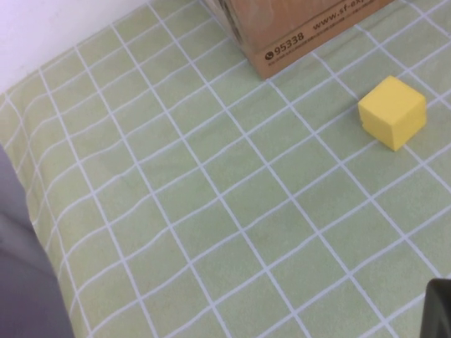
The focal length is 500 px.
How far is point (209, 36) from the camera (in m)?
0.53
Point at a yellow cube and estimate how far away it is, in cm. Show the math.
Location: (393, 109)
Opposite edges: (370, 133), (415, 91)
Apparent size = √((415 - 370)² + (133 - 91)²) = 62 px
True size ≈ 4.8 cm
Distance from the camera = focal length · true size / apparent size = 500 · 4.8 / 62 = 38.7 cm
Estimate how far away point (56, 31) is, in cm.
57.7
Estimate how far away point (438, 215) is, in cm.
36.8
